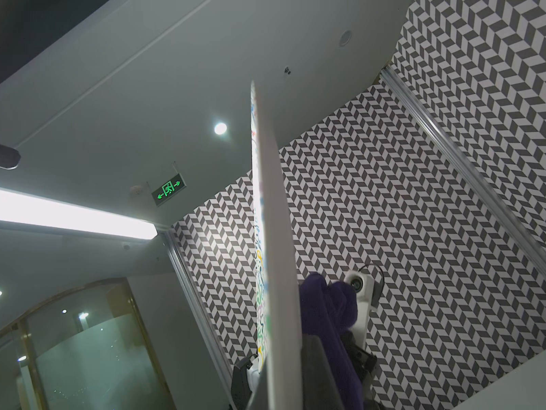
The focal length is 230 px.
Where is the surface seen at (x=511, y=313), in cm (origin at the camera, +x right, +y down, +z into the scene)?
(65.8, 28.0, 61.2)

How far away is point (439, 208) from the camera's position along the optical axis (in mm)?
704

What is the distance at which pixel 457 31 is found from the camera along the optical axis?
0.530 m

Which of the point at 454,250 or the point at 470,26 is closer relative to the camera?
the point at 470,26

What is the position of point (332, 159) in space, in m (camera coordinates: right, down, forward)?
(0.213, -0.148, 0.810)

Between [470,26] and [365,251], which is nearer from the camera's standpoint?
[470,26]

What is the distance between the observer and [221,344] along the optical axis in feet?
2.493

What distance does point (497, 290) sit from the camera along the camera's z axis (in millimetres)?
630

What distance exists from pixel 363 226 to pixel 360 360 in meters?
0.547

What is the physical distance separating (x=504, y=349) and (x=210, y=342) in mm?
855

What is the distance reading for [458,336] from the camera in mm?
629

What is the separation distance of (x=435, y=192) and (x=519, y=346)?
43.9cm

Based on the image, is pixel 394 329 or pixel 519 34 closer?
pixel 519 34

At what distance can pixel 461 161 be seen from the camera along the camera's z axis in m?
0.696

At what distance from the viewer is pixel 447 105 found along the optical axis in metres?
0.658

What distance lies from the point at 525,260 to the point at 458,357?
318 mm

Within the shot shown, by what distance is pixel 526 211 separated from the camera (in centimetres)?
59.3

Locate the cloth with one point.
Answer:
[326, 319]
